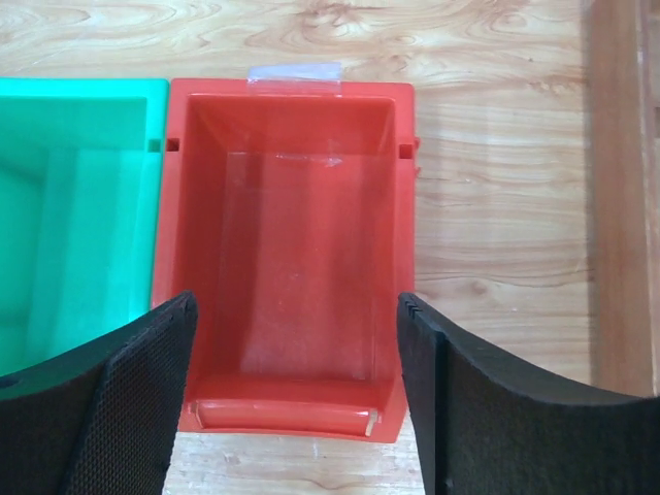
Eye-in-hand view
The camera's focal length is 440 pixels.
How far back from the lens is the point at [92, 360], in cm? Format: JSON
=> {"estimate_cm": 8.5}
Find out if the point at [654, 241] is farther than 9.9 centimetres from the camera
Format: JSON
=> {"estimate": true}
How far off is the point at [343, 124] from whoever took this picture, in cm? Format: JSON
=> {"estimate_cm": 24.3}
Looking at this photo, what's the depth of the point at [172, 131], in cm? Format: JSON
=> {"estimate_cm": 21.1}
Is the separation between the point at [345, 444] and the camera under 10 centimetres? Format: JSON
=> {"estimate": false}
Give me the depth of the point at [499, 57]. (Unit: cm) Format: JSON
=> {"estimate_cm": 29.6}
